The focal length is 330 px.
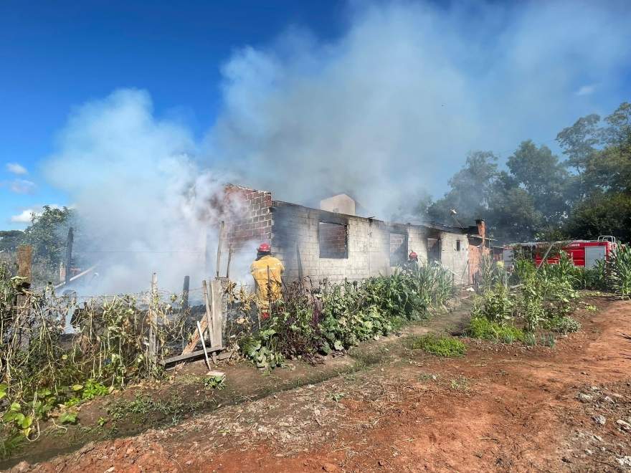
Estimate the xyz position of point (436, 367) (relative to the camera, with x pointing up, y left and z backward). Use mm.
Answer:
(-2004, -1851, -5098)

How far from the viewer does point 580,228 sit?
25266 millimetres

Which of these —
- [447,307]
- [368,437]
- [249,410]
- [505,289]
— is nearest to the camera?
[368,437]

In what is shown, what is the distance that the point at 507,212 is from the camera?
34094mm

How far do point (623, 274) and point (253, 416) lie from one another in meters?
13.7

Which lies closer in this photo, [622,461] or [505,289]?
[622,461]

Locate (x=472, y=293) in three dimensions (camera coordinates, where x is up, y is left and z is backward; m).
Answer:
(-2.11, -5.84, -12.34)

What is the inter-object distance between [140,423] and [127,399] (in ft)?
1.99

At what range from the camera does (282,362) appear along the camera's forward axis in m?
5.26

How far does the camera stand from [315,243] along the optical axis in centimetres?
947

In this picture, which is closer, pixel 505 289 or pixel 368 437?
pixel 368 437

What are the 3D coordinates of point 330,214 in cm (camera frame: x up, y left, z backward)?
(64, -45, -966)

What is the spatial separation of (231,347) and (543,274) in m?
11.5

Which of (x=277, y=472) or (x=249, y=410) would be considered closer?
(x=277, y=472)

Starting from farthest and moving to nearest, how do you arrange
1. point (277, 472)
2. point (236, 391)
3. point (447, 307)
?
point (447, 307)
point (236, 391)
point (277, 472)

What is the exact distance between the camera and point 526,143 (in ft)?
118

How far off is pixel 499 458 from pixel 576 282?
14.4m

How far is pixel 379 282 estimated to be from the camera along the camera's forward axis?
8.45m

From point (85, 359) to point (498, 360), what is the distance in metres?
5.99

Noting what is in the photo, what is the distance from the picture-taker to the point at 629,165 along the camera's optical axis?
2706cm

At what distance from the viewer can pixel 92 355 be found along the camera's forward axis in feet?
13.8

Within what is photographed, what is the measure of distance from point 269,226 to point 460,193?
3615 centimetres

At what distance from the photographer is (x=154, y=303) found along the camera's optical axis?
4633 mm
